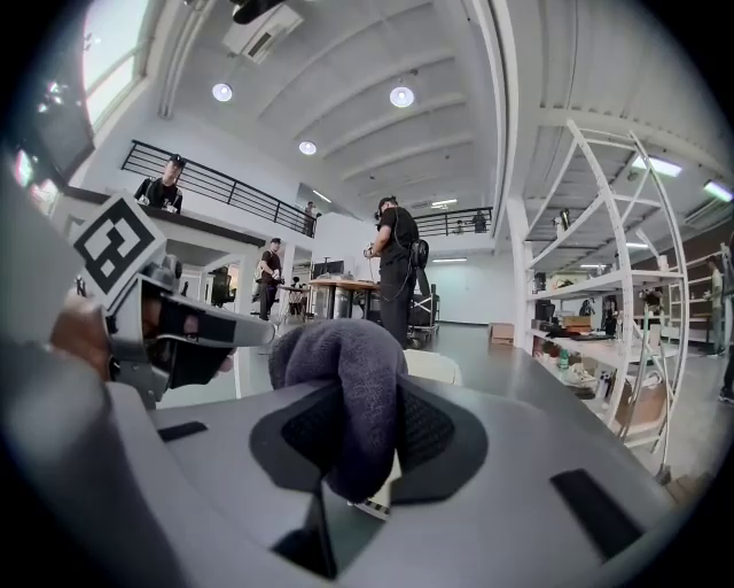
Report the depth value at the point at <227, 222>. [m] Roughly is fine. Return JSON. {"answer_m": 3.7}
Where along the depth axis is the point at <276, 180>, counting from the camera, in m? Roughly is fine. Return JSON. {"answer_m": 4.9}
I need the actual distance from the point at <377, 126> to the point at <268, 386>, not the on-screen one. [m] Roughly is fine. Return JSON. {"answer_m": 6.5}
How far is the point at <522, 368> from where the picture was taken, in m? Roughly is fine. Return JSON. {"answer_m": 1.2}
